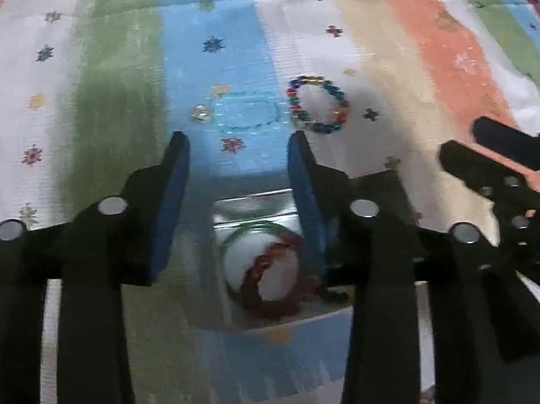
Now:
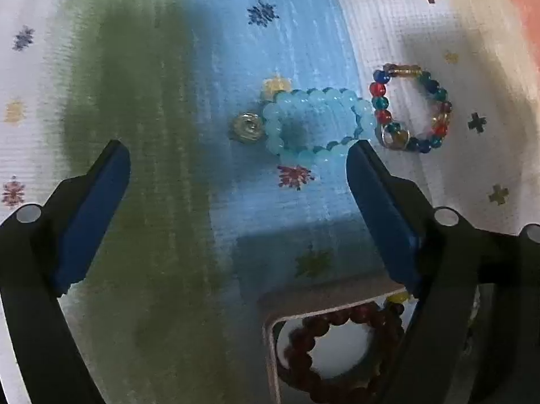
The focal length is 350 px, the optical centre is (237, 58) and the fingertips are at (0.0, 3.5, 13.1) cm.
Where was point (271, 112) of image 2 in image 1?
[217, 105]
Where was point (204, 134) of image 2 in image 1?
[171, 116]
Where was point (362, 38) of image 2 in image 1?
[282, 60]
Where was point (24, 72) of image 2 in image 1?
[45, 76]
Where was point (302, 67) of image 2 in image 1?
[239, 78]
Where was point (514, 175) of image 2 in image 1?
[405, 149]
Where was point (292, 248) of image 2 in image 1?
[230, 191]
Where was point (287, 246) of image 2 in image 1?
[227, 190]
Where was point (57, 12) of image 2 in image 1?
[69, 38]
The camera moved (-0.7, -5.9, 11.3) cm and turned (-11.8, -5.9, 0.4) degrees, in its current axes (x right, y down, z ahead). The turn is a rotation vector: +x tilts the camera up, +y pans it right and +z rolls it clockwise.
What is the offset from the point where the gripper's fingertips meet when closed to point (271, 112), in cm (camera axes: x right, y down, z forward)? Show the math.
Same point in image 1: (217, 105)
Lens distortion: small
Without the rotation = (217, 105) rotated by (11.8, 5.9, -0.4) degrees = (253, 33)
Parallax in y = 33 − 112 = -79 px
Pixels from centre = 33 − 58 = -25 px
Depth = (focal length × move down − pixels from centre × move ahead) / parallax = (350 × (-5.9) − (-25) × 11.3) / (-79) = (-2065 − (-282.5)) / (-79) = -1782.5 / (-79) = 22.6 cm
Right of the camera = (x − centre x) × depth / focal length = (271 − 237) × 22.6 / 350 = 2.2 cm
Down from the camera = (y − centre y) × depth / focal length = (112 − 58) × 22.6 / 350 = 3.5 cm
From the fingertips = (right, down, depth) − fingertips = (2.2, 3.5, 22.6) − (0.0, 3.5, 13.1) = (2.2, 0.0, 9.5) cm
Is that point where the fingertips would close? no
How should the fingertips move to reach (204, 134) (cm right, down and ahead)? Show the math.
Same point in image 1: (171, 116)
Lens distortion: small
Without the rotation = (171, 116) rotated by (11.8, 5.9, -0.4) degrees = (209, 43)
Parallax in y = 43 − 134 = -91 px
Pixels from centre = 43 − 58 = -15 px
Depth = (focal length × move down − pixels from centre × move ahead) / parallax = (350 × (-5.9) − (-15) × 11.3) / (-91) = (-2065 − (-169.5)) / (-91) = -1895.5 / (-91) = 20.8 cm
Right of the camera = (x − centre x) × depth / focal length = (204 − 237) × 20.8 / 350 = -2.0 cm
Down from the camera = (y − centre y) × depth / focal length = (134 − 58) × 20.8 / 350 = 4.5 cm
From the fingertips = (right, down, depth) − fingertips = (-2.0, 4.5, 20.8) − (0.0, 3.5, 13.1) = (-2.0, 1.0, 7.7) cm
Is that point where the fingertips would close? no
